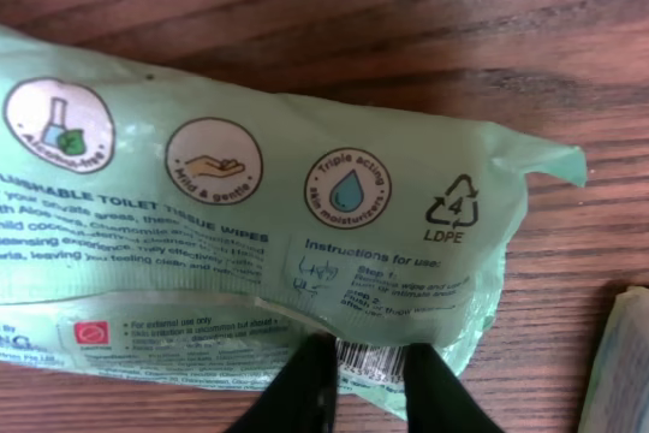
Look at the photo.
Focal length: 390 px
One statement says the green wipes packet at 216,215 is right of the image centre; another says it is left. Which should be accepted, the first or the second?
1: the first
2: the second
2
Which is horizontally closer to the left edge of the image, the barcode or the green wipes packet at 216,215?
1: the barcode
2: the green wipes packet
2
